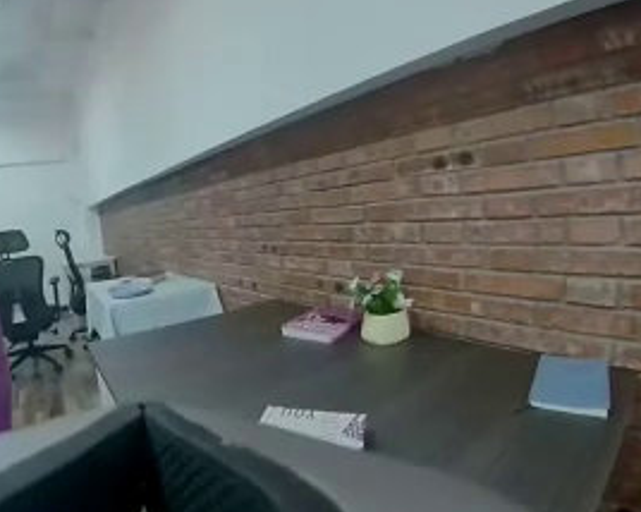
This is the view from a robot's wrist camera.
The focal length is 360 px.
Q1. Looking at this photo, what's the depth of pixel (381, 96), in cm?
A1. Estimated at 105 centimetres.

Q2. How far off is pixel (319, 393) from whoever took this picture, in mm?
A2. Close to 767 millimetres.

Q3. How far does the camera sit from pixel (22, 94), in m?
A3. Its depth is about 3.07 metres.

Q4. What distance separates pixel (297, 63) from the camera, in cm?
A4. Its depth is about 106 centimetres.

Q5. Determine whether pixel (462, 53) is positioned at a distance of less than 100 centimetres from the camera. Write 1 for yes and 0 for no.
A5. 1

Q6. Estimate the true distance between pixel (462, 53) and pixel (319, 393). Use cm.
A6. The distance is about 79 centimetres.

